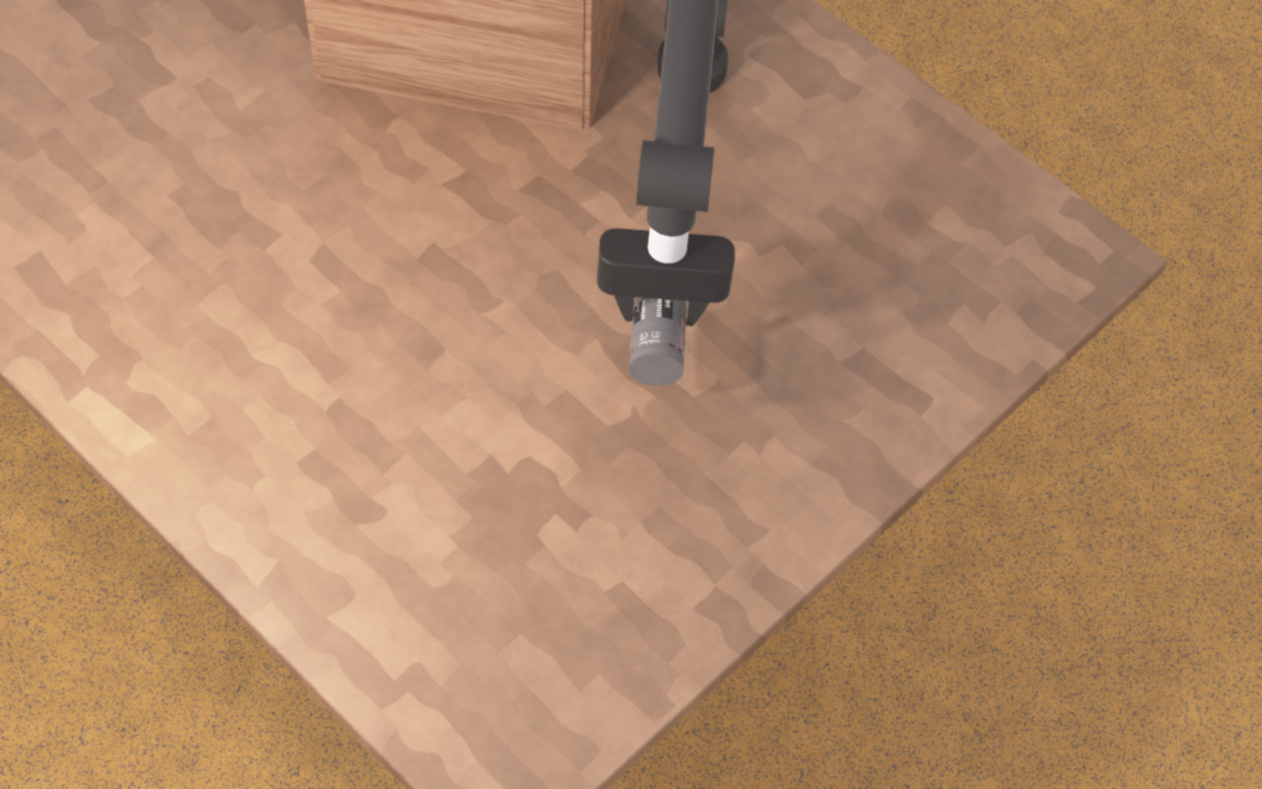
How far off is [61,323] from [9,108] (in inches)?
13.87

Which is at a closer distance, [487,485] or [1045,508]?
[487,485]

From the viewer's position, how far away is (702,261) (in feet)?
7.960

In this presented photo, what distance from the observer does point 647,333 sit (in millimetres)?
2503

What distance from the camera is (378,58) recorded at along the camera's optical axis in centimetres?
281.5

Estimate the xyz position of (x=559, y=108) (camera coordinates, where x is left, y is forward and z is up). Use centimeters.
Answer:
(9.2, 282.2, 36.8)

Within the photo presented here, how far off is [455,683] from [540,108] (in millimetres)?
802

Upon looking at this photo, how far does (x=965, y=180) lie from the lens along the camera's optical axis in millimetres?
2821

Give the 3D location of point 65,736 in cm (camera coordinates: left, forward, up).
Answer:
(85.8, 331.9, -51.8)

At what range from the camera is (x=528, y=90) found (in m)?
2.803

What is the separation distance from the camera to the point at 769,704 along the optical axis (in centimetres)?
337.8

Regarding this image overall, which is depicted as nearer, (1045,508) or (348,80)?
(348,80)

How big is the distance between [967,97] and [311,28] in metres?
1.608

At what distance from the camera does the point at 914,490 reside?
101.41 inches

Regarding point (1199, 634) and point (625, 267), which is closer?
point (625, 267)

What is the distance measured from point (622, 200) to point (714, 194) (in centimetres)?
11.8

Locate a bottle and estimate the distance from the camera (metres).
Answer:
(658, 340), 2.495 metres

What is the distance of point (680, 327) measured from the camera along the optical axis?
2.522m
